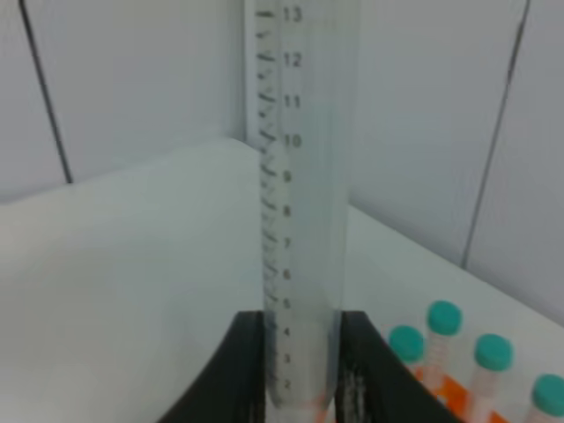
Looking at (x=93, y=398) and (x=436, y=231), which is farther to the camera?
(x=436, y=231)

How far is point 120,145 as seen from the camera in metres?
0.697

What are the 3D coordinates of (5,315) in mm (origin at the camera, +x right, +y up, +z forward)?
(-246, -92, 480)

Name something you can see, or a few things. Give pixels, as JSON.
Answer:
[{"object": "clear graduated tube", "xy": [304, 176]}]

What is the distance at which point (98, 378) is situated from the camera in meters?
0.093

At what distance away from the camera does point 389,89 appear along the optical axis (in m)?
0.563

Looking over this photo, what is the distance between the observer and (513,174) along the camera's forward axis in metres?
0.488

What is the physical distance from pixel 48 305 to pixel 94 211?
0.513ft

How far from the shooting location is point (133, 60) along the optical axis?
65.5 centimetres

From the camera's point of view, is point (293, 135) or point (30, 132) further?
point (30, 132)

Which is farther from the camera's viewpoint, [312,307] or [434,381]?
[434,381]

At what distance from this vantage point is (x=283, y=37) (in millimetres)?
84

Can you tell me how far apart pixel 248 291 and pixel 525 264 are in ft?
0.869

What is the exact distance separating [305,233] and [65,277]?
19.16 inches

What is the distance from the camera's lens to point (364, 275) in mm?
546

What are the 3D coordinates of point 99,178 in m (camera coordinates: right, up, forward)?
(-0.234, 0.043, 0.685)

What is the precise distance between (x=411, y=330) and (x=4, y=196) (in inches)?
20.20

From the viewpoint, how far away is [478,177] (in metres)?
0.517
